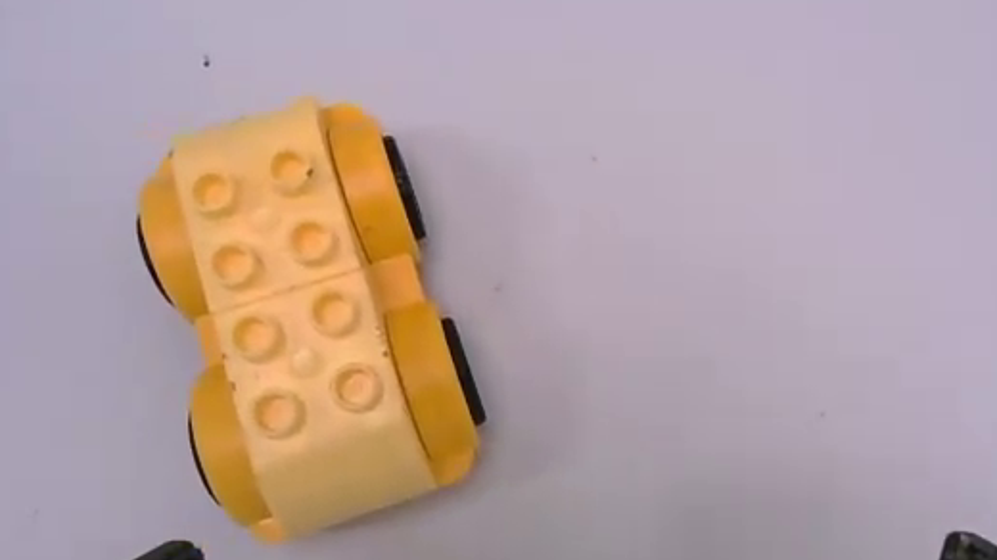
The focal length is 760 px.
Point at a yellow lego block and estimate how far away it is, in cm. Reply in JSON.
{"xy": [334, 399], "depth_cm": 14.7}
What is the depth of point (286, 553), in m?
0.179
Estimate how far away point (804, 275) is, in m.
0.204
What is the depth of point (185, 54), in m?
0.203
